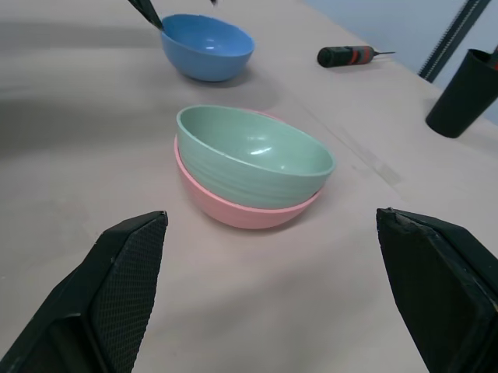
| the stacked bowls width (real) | 11.6 cm. |
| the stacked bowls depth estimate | 31.9 cm. |
